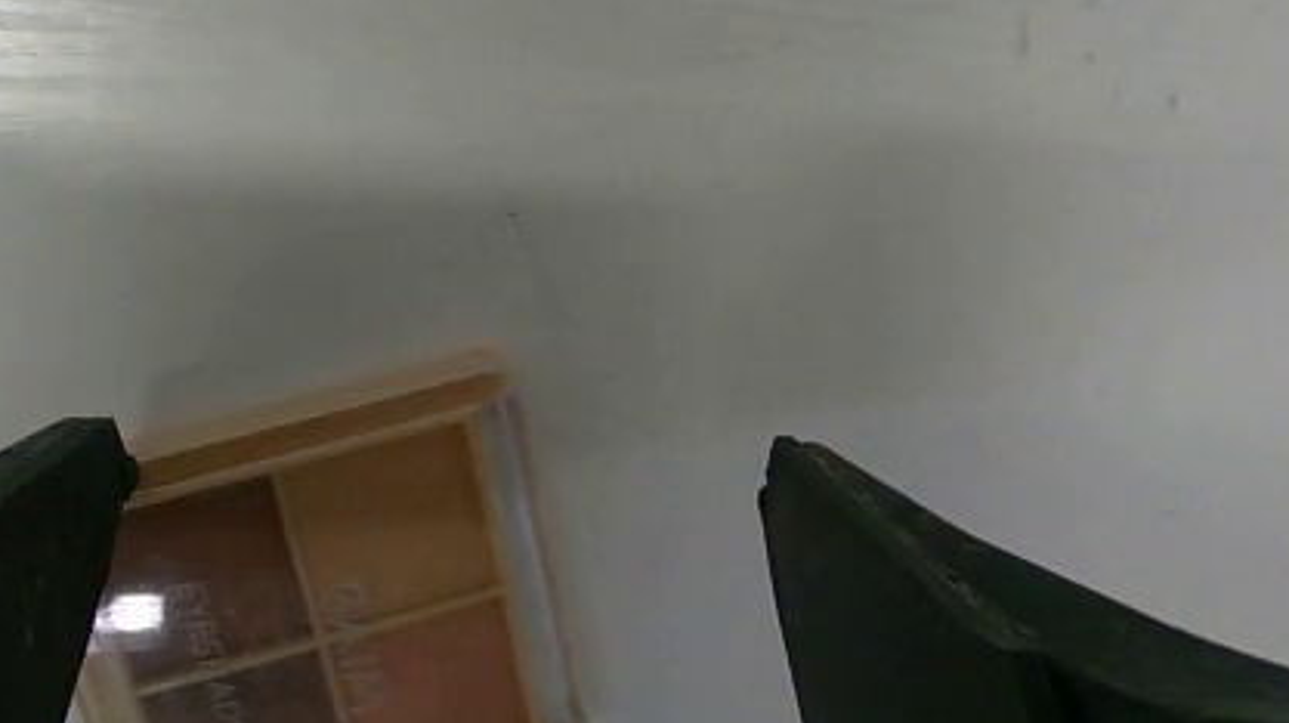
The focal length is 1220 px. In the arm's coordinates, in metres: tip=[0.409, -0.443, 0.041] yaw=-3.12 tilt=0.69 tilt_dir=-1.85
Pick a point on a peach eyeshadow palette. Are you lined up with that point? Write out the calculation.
Peach eyeshadow palette: at (329, 675)
Where the gripper would land if lowered straight down: (411, 423)
Error right in the picture ≈ -0.012 m
Error up in the picture ≈ -0.038 m
Picture right, in the arm's axes = (cos(yaw), sin(yaw)) = (cos(-3.12), sin(-3.12)) = (-1.000, -0.022)
Picture up, in the arm's axes = (-sin(yaw), cos(yaw)) = (0.022, -1.000)
Move = error right · picture right + error up · picture up = -0.012 · (-1.000, -0.022) + (-0.038) · (0.022, -1.000) = (0.011, 0.038) m
Target = tip + move = (0.409, -0.443) + (0.011, 0.038) = (0.420, -0.405) m
Length of the move = √(0.011² + 0.038²) = 0.040 m
Lined up (within 0.02 m)? 0.040 ≥ 0.02, so no
